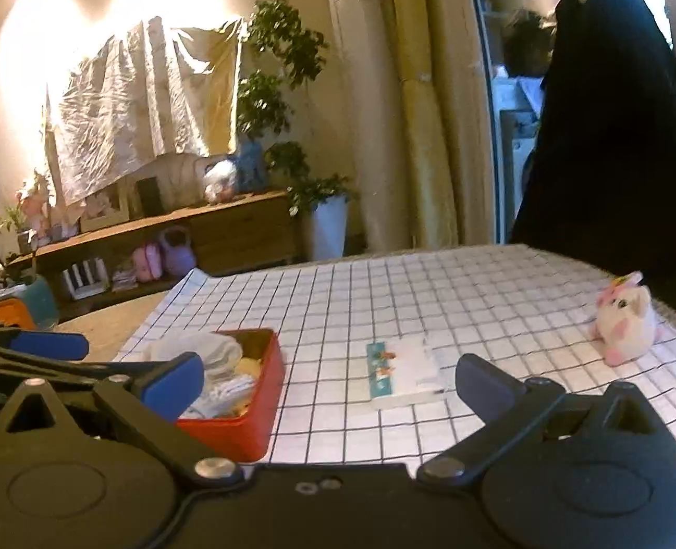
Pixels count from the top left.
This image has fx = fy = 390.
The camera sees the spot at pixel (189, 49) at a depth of 1572 millimeters.
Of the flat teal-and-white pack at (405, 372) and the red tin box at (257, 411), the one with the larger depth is the flat teal-and-white pack.
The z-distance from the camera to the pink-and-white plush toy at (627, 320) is 349 millimeters.
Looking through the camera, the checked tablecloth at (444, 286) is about 641 millimeters away.
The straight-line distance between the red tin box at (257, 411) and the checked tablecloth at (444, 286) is 410 millimeters.
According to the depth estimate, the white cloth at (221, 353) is 417 millimeters from the camera.
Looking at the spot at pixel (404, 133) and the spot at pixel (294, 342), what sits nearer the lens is the spot at pixel (294, 342).
